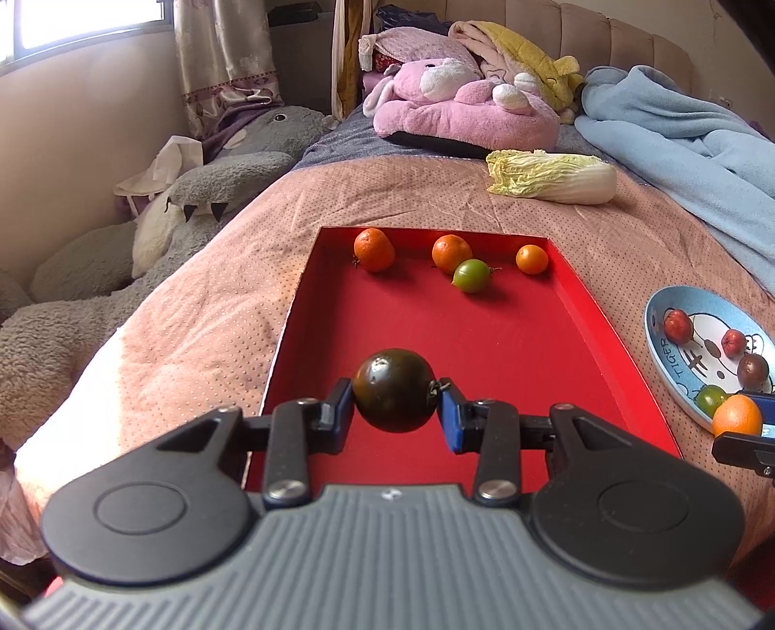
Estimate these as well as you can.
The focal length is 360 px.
How much is the width of the green fruit at column 470, row 275?
[A] 3.1 cm [B] 1.6 cm
Answer: A
How far does the camera sit from the napa cabbage?
[A] 74.8 cm [B] 46.7 cm
Answer: B
Give the 3D distance separating the dark round fruit at column 395, row 390 and the napa cabbage at column 552, row 181.
[A] 18.8 cm [B] 12.1 cm [C] 45.6 cm [D] 29.3 cm
Answer: C
Distance from camera: which is greater, the blue blanket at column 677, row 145 or the red tray?
[A] the red tray [B] the blue blanket
Answer: B
distance from the green fruit at column 470, row 275 to the red tray at column 508, row 349?
[A] 4.7 cm [B] 11.5 cm [C] 17.9 cm [D] 7.4 cm
Answer: D
Which sits in front relative to the camera, the pink plush toy or the green fruit at column 470, row 275?
[A] the green fruit [B] the pink plush toy
Answer: A
